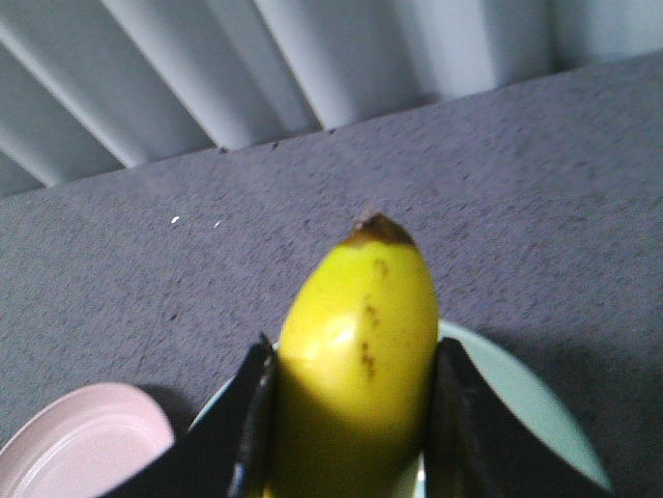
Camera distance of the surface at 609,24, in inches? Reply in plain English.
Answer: The surface at 609,24 appears at a camera distance of 15.7 in.
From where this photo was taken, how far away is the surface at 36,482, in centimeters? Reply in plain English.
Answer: The surface at 36,482 is at a depth of 37.8 cm.
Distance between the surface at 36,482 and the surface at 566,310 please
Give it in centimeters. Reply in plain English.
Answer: Going straight from the surface at 36,482 to the surface at 566,310 covers 39.1 cm.
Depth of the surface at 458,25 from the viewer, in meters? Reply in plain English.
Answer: The camera is separated from the surface at 458,25 by 0.409 m.
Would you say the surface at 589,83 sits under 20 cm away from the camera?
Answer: no
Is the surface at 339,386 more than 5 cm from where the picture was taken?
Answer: yes
